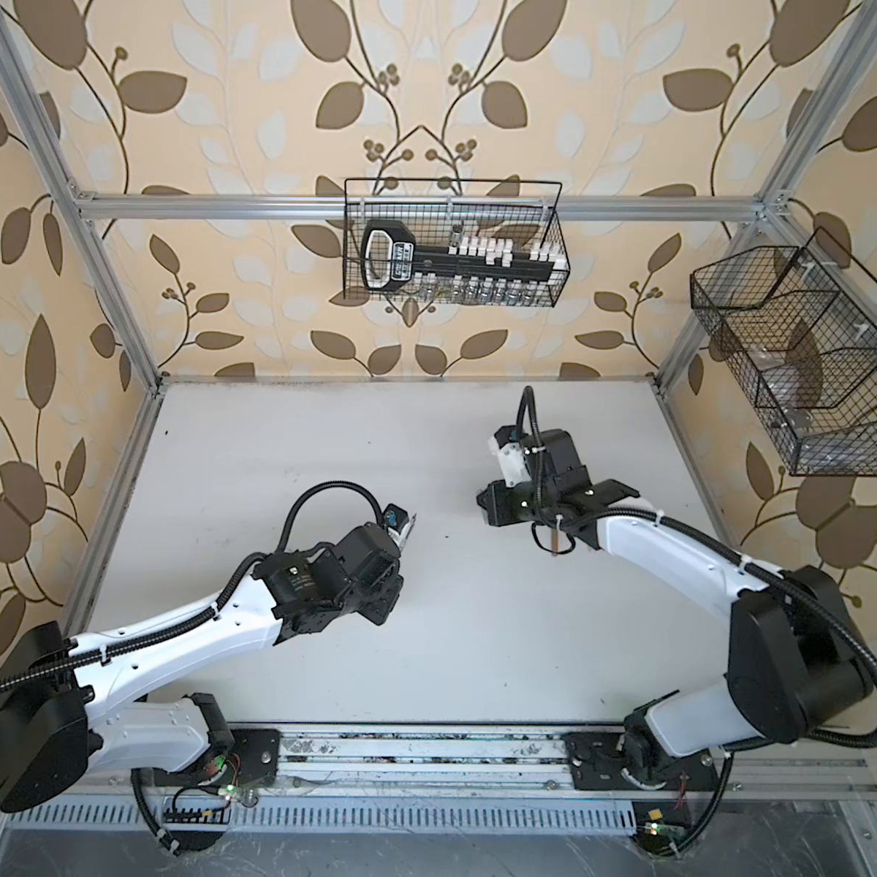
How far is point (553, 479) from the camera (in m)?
0.693
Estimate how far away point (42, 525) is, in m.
0.873
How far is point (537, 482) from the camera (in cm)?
71.3
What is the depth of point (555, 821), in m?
0.708
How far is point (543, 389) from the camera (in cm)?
121.0
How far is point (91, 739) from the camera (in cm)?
47.2
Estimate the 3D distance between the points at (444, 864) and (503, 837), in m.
0.083
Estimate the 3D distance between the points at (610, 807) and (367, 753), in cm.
33.0
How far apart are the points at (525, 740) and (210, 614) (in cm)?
53.8
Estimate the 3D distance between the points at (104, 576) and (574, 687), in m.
0.802
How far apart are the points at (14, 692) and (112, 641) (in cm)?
8.0
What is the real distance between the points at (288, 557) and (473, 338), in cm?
75.0
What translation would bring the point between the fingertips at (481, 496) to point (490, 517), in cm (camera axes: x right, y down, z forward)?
-0.7, 1.7, -10.8
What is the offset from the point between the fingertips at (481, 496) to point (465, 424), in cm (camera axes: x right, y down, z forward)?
-1.7, -12.0, 5.4
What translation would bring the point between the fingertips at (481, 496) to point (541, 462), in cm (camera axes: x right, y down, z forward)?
4.0, -6.6, -19.6
